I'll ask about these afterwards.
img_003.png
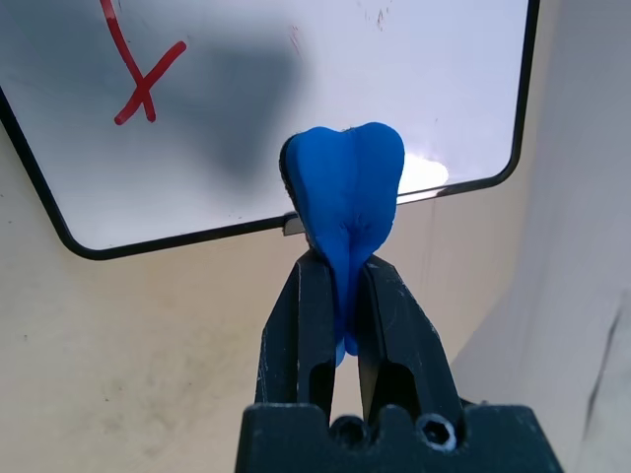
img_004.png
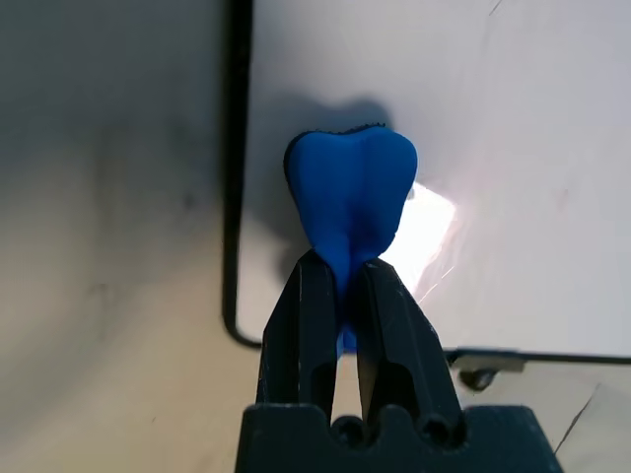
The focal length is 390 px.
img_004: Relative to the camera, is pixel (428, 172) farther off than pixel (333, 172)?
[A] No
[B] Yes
[B]
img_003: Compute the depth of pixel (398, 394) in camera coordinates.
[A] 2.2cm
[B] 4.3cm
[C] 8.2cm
[C]
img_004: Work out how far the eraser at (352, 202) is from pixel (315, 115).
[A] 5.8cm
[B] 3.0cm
[B]
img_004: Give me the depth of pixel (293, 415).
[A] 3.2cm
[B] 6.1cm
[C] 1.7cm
[B]
